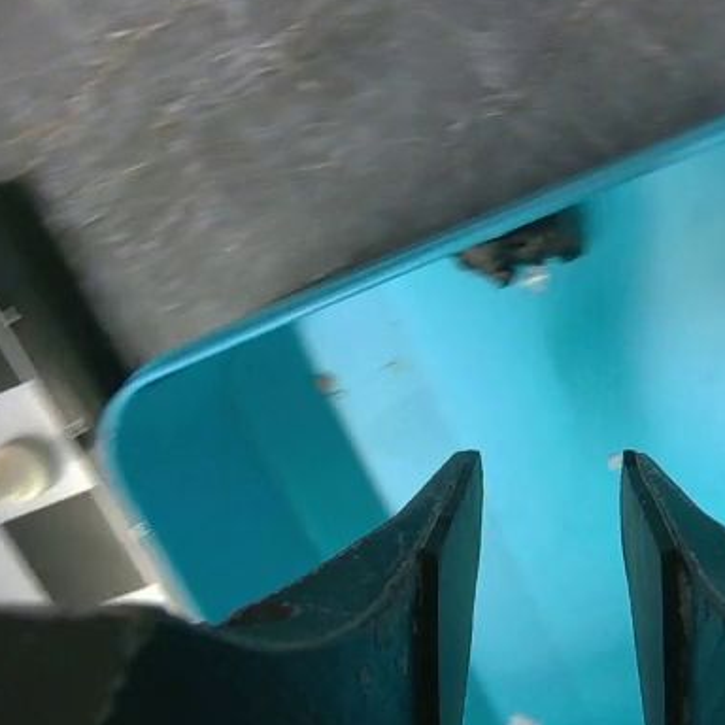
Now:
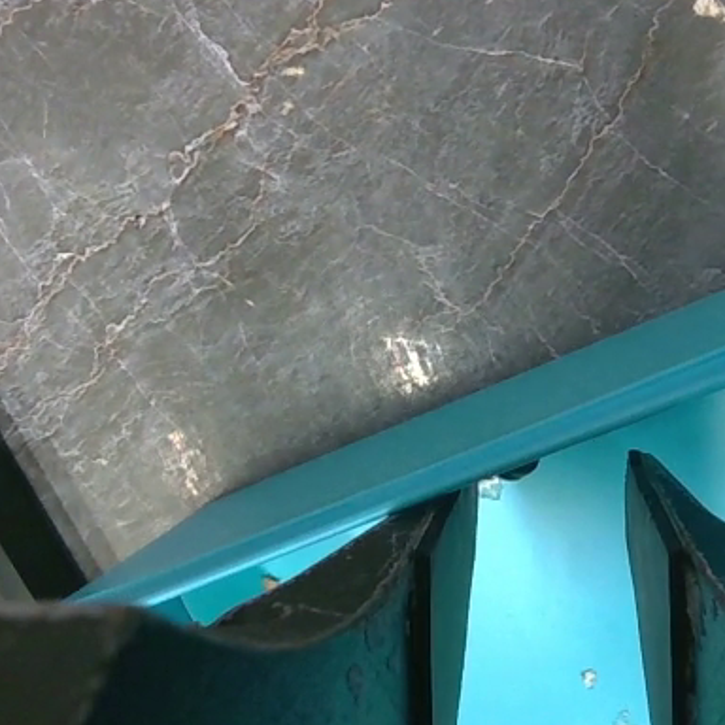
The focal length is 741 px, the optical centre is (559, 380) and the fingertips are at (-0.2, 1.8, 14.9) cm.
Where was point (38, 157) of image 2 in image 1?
out of view
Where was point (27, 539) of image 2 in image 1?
[70, 323]
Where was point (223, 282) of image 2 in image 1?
[282, 63]
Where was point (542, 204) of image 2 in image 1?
out of view
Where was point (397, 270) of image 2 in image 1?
[450, 55]
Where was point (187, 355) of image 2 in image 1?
[243, 137]
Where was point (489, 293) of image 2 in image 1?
[535, 79]
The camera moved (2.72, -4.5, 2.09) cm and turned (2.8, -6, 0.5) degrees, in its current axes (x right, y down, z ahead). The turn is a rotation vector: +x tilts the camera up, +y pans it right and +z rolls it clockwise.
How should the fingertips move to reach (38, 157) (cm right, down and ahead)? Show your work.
Same point in image 1: out of view, so can't triangulate
Estimated depth: about 16.5 cm
Right of the camera: about -11.8 cm
Down from the camera: about -5.0 cm
Offset = (right, down, depth) - fingertips = (-11.8, -5.0, 16.5) - (-0.2, 1.8, 14.9) = (-11.6, -6.8, 1.6) cm
Between the fingers? no
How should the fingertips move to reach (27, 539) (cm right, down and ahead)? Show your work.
Same point in image 1: (70, 323)
Lens distortion: small
Without the rotation = (70, 323) rotated by (-2.8, 6, -0.5) degrees = (175, 365)
Parallax in y = 365 - 539 = -174 px
Pixels from centre = 365 - 380 = -15 px
Depth = (focal length * move down - pixels from centre * move ahead) / parallax = (741 * (-4.5) - (-15) * 2.09) / (-174) = (-3334.5 - (-31.35)) / (-174) = -3303.15 / (-174) = 19.0 cm
Right of the camera: about -13.9 cm
Down from the camera: about 4.1 cm
Offset = (right, down, depth) - fingertips = (-13.9, 4.1, 19.0) - (-0.2, 1.8, 14.9) = (-13.7, 2.3, 4.1) cm
Between the fingers? no
